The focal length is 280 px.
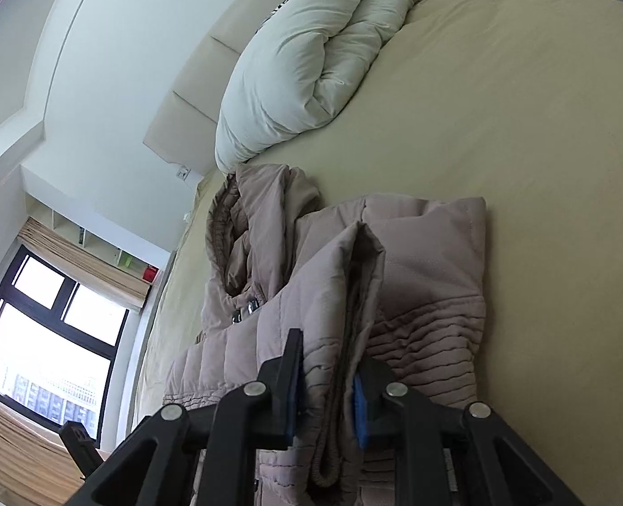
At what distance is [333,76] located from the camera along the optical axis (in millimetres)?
466

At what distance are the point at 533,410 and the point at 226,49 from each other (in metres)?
1.808

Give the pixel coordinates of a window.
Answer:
(46, 343)

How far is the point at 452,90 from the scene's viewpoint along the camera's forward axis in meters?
0.253

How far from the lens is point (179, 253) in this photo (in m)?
1.382

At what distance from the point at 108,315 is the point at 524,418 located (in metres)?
3.158

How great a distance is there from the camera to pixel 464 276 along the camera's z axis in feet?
0.434

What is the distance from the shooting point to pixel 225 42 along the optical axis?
1.201 metres

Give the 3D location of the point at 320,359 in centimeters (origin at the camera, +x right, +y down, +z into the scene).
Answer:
(0.3, 3.5, 8.6)

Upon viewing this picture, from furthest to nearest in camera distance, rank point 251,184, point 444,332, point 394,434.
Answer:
1. point 251,184
2. point 444,332
3. point 394,434

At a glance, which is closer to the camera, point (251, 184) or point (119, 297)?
point (251, 184)

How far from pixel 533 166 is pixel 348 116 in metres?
0.372

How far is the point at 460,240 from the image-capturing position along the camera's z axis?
143 millimetres

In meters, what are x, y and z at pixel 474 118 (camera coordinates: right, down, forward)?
(0.153, -0.130, 0.209)

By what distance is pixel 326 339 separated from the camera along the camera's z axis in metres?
0.089

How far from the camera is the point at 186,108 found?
150.7cm

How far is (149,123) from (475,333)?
2.244m

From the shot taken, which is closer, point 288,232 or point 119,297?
point 288,232
